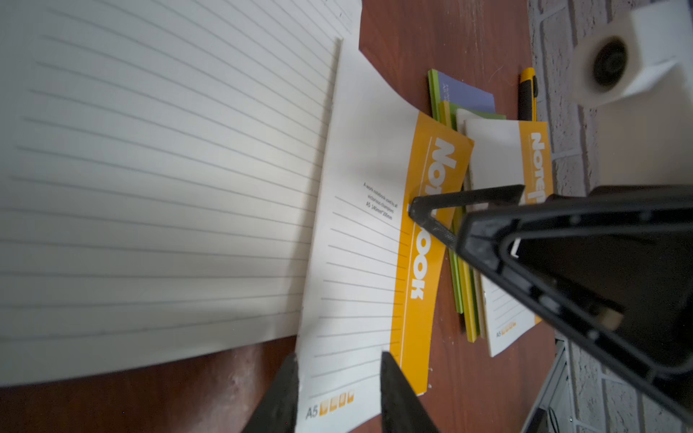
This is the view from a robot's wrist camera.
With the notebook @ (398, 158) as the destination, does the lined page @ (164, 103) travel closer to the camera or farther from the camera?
farther

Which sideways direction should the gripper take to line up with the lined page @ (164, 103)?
left

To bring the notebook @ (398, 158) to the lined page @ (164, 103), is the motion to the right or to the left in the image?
left

